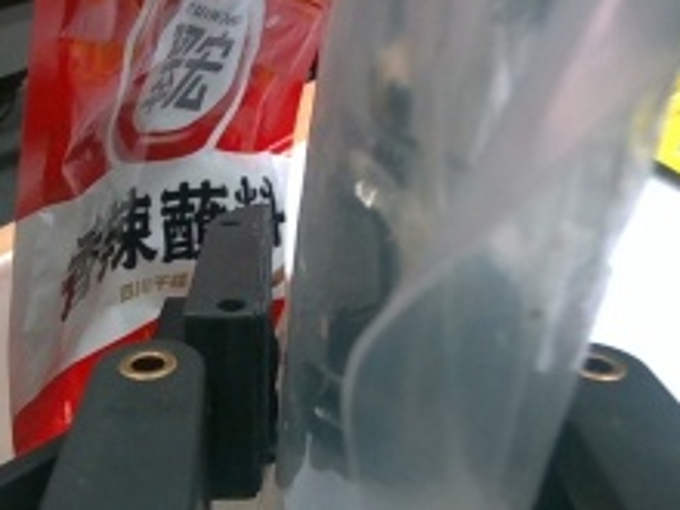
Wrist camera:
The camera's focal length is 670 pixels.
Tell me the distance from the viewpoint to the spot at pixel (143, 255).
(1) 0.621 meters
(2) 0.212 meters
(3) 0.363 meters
2
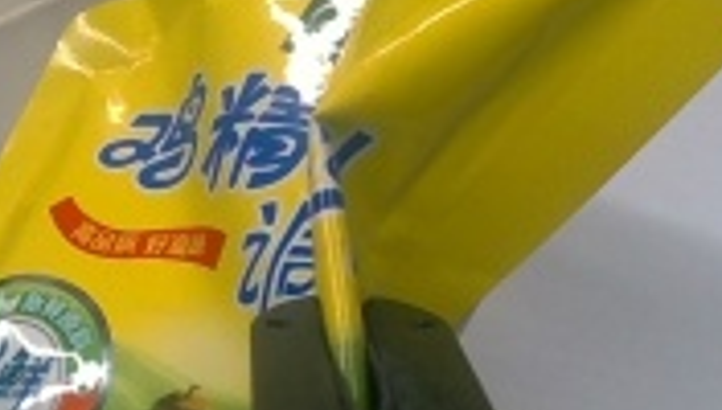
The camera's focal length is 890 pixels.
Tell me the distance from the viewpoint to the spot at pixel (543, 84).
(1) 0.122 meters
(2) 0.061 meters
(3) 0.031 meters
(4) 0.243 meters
1
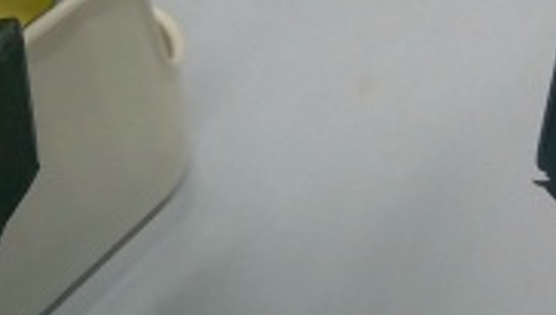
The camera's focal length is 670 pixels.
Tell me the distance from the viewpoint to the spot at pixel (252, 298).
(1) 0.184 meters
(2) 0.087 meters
1
